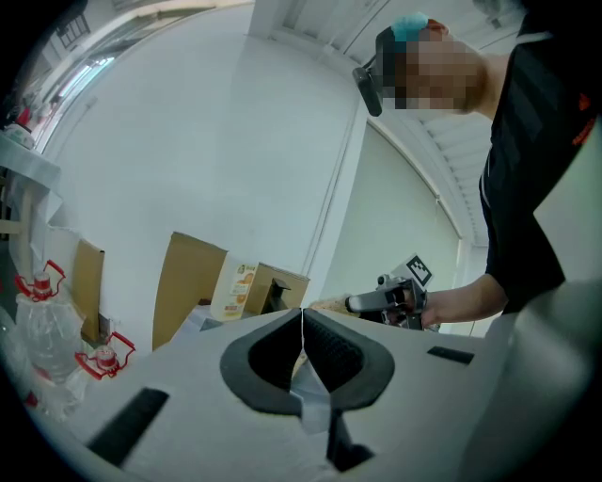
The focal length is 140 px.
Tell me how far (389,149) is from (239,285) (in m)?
1.948

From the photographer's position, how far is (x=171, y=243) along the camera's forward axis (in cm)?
43.9

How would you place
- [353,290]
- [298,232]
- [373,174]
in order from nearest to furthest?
[298,232] → [353,290] → [373,174]

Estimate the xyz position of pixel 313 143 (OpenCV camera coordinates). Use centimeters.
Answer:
(7.3, -54.3, 70.6)

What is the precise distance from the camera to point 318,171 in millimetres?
709

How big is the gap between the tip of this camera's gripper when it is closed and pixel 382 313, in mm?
177

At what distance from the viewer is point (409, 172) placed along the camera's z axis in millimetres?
1456

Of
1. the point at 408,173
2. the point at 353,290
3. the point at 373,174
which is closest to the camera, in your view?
the point at 353,290

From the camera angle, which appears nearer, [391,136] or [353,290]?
[353,290]

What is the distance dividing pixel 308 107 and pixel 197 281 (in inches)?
44.44

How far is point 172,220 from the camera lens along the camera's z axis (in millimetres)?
455

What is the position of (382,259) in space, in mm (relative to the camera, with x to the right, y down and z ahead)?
(742, 178, 1179)

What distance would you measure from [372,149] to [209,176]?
1452 millimetres

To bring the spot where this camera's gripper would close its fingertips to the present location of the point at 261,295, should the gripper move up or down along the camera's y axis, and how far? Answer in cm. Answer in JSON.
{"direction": "down", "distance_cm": 17.4}

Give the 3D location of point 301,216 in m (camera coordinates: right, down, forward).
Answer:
(0.003, -0.113, 0.664)

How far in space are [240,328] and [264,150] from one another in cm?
73.3

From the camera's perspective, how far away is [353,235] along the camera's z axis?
1056 millimetres

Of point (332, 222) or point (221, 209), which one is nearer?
point (221, 209)

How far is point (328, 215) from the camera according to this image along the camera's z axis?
0.700m

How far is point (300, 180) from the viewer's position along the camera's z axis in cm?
66.8

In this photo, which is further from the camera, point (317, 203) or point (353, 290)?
point (353, 290)

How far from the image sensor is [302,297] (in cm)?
61.1

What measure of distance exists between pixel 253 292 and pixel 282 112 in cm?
94.8

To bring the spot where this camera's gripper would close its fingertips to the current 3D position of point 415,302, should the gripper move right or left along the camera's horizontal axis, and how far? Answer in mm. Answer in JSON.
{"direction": "right", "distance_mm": 179}

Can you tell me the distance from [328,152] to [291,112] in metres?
0.329

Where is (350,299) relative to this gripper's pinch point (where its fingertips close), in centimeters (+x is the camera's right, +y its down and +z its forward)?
(7.1, 4.2, 9.9)

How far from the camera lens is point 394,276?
9.67 inches
